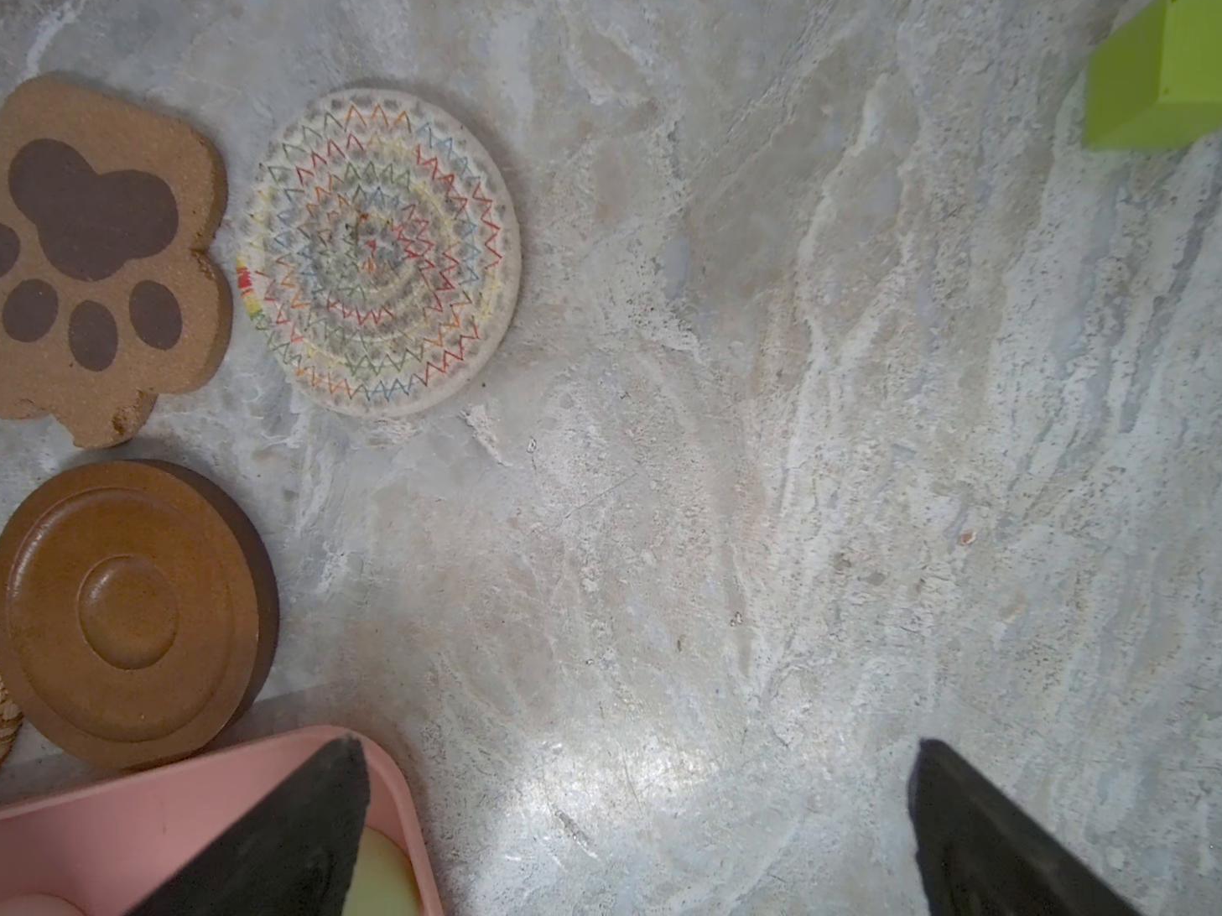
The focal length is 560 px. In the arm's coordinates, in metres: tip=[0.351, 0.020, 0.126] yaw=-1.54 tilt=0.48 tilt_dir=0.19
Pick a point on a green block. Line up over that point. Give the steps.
Green block: at (1183, 66)
Going straight down, the gripper lands at: (656, 590)
Offset right in the image ≈ 0.151 m
Offset up in the image ≈ 0.153 m
Image right, in the arm's axes = (cos(yaw), sin(yaw)) = (cos(-1.54), sin(-1.54)) = (0.031, -1.000)
Image up, in the arm's axes = (-sin(yaw), cos(yaw)) = (1.000, 0.031)
Move = offset right * image right + offset up * image up = 0.151 * (0.031, -1.000) + 0.153 * (1.000, 0.031) = (0.158, -0.146) m
Goal = tip + move = (0.351, 0.020) + (0.158, -0.146) = (0.509, -0.126) m
Length of the move = sqrt(0.158^2 + (-0.146)^2) = 0.215 m
Lined up to begin with (within 0.02 m)? 0.215 >= 0.02, so no
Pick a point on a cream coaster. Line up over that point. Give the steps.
Cream coaster: at (377, 251)
Going straight down, the gripper lands at: (656, 590)
Offset right in the image ≈ -0.104 m
Offset up in the image ≈ 0.115 m
Image right, in the arm's axes = (cos(yaw), sin(yaw)) = (cos(-1.54), sin(-1.54)) = (0.031, -1.000)
Image up, in the arm's axes = (-sin(yaw), cos(yaw)) = (1.000, 0.031)
Move = offset right * image right + offset up * image up = -0.104 * (0.031, -1.000) + 0.115 * (1.000, 0.031) = (0.112, 0.108) m
Goal = tip + move = (0.351, 0.020) + (0.112, 0.108) = (0.463, 0.128) m
Length of the move = sqrt(0.112^2 + 0.108^2) = 0.156 m
Lined up to begin with (within 0.02 m)? 0.156 >= 0.02, so no
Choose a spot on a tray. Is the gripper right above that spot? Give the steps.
Tray: at (67, 850)
Going straight down, the gripper lands at: (656, 590)
Offset right in the image ≈ -0.237 m
Offset up in the image ≈ -0.106 m
Image right, in the arm's axes = (cos(yaw), sin(yaw)) = (cos(-1.54), sin(-1.54)) = (0.031, -1.000)
Image up, in the arm's axes = (-sin(yaw), cos(yaw)) = (1.000, 0.031)
Move = offset right * image right + offset up * image up = -0.237 * (0.031, -1.000) + (-0.106) * (1.000, 0.031) = (-0.113, 0.234) m
Goal = tip + move = (0.351, 0.020) + (-0.113, 0.234) = (0.238, 0.254) m
Length of the move = sqrt((-0.113)^2 + 0.234^2) = 0.260 m
Lined up (within 0.02 m)? 0.260 >= 0.02, so no
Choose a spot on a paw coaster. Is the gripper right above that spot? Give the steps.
Paw coaster: at (84, 259)
Going straight down, the gripper lands at: (656, 590)
Offset right in the image ≈ -0.220 m
Offset up in the image ≈ 0.115 m
Image right, in the arm's axes = (cos(yaw), sin(yaw)) = (cos(-1.54), sin(-1.54)) = (0.031, -1.000)
Image up, in the arm's axes = (-sin(yaw), cos(yaw)) = (1.000, 0.031)
Move = offset right * image right + offset up * image up = -0.220 * (0.031, -1.000) + 0.115 * (1.000, 0.031) = (0.108, 0.224) m
Goal = tip + move = (0.351, 0.020) + (0.108, 0.224) = (0.459, 0.244) m
Length of the move = sqrt(0.108^2 + 0.224^2) = 0.249 m
Lined up (within 0.02 m)? 0.249 >= 0.02, so no
